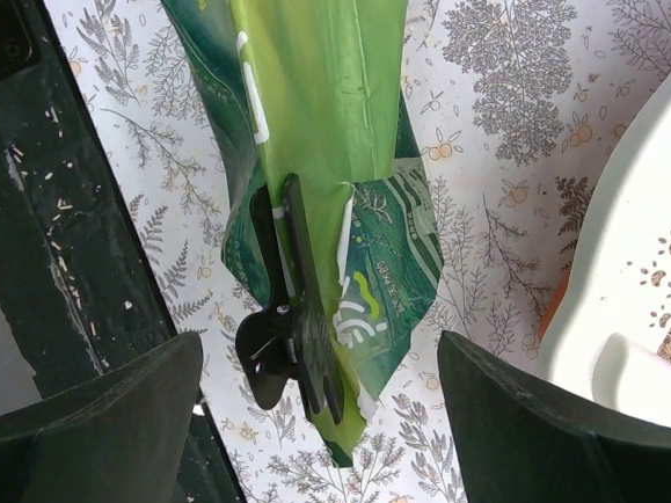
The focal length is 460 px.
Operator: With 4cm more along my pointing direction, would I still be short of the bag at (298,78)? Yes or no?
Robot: Yes.
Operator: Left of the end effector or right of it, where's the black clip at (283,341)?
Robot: Left.
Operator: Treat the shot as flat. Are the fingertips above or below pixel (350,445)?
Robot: Above.
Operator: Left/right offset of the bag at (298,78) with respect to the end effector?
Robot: Left 0.7cm.
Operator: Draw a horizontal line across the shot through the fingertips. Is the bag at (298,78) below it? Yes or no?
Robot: No.
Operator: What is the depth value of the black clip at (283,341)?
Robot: ~14.7cm.
